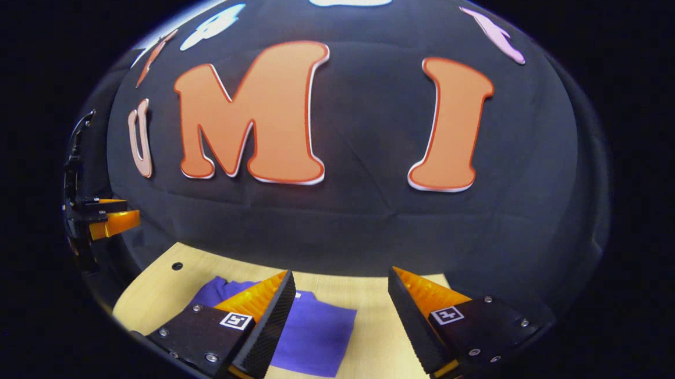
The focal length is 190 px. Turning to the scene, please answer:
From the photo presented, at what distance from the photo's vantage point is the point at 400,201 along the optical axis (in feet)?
0.934

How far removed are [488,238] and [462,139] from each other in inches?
11.85

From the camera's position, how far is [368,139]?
0.760 ft

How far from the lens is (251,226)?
33.4 centimetres

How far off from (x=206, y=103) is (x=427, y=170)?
13.68 inches

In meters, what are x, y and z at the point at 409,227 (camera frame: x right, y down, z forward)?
(0.133, 0.078, 0.317)

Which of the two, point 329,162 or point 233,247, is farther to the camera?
point 233,247

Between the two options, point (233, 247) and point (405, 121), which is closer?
point (405, 121)

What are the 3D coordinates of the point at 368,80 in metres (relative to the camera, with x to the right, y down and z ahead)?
(0.038, -0.152, 0.190)

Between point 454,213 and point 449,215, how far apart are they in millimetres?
12

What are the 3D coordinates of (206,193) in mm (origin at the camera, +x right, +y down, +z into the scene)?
(-250, 7, 292)

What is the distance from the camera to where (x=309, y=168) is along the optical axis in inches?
10.10

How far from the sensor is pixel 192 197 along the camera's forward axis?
11.90 inches

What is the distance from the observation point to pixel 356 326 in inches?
12.22

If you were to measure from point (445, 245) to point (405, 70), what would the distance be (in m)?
0.384

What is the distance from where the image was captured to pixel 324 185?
0.273 m

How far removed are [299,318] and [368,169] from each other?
1.268 ft

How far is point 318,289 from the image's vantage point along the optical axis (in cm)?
43.0

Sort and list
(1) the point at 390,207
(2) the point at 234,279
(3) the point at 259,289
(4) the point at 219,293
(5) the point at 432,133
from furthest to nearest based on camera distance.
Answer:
(2) the point at 234,279 → (4) the point at 219,293 → (1) the point at 390,207 → (5) the point at 432,133 → (3) the point at 259,289

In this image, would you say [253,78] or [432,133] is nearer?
[253,78]

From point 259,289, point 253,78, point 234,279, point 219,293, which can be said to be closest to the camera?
point 259,289

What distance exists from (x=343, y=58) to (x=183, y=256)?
803 mm

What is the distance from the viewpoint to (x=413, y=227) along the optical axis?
0.316 meters
